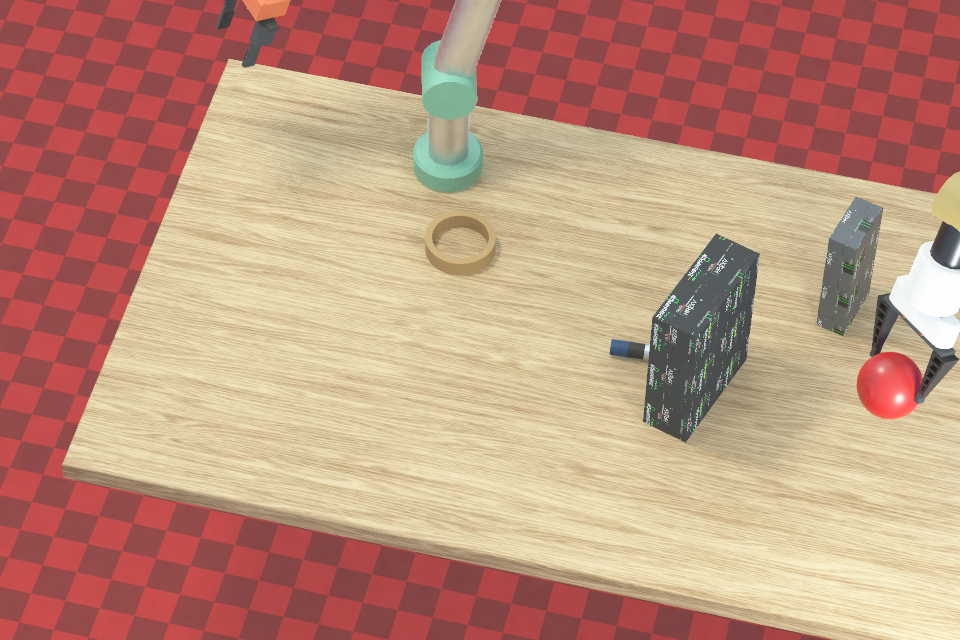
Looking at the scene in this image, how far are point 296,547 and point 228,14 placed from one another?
120.1 cm

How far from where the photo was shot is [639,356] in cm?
428.5

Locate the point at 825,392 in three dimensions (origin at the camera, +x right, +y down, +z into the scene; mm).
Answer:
(447, 94, 4268)

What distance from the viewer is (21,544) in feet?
17.17

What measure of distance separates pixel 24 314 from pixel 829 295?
1.75 meters

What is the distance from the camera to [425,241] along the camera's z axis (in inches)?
172.91

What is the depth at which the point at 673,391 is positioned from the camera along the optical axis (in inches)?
163.39

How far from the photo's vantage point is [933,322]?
12.269 feet

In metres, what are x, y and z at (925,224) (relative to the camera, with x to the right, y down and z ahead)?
(0.602, -0.129, 4.456)

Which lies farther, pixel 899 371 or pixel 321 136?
pixel 321 136

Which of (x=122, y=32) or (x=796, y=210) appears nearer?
(x=796, y=210)

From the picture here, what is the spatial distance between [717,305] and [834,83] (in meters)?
1.90

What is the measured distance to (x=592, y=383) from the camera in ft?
14.01

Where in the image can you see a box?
(849,266)

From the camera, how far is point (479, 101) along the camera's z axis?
19.242 ft

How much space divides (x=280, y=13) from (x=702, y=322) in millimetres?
681

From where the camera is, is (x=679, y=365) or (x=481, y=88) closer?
(x=679, y=365)

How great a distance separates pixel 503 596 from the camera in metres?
5.18
